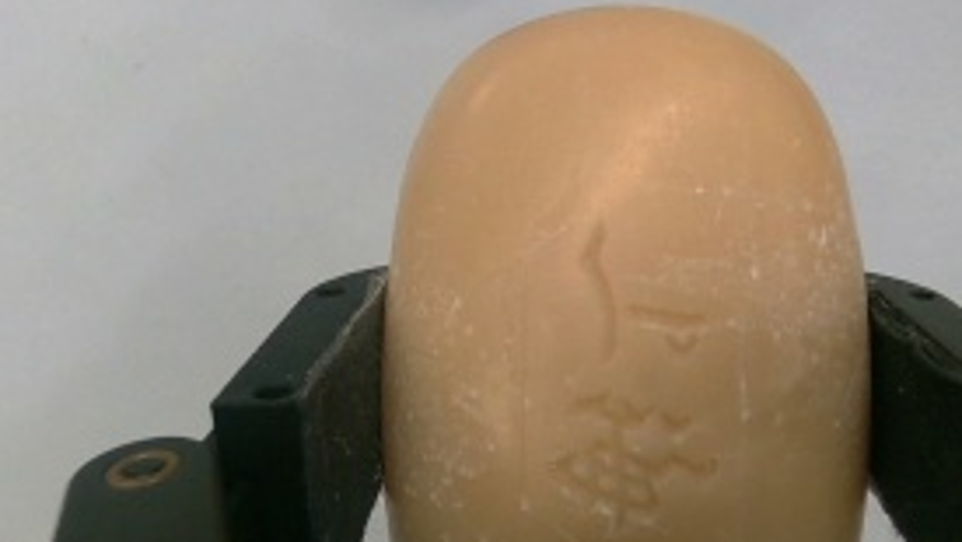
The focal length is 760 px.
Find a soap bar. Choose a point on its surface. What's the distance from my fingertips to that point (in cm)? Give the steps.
Where the fingertips would meet: pixel (604, 310), depth ≈ 10.8 cm
Soap bar: pixel (627, 326), depth ≈ 7.8 cm
Forward = object depth − fingertip depth = 7.8 − 10.8 = -3.0 cm
Right of the fingertips ≈ 0.1 cm
Down from the fingertips ≈ 0.3 cm
Total distance = √(forward² + right² + down²) = √((-3.0)² + 0.1² + 0.3²) = 3.0 cm
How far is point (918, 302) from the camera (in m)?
0.096
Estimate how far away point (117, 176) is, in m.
0.190
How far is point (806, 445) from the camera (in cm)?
8.3
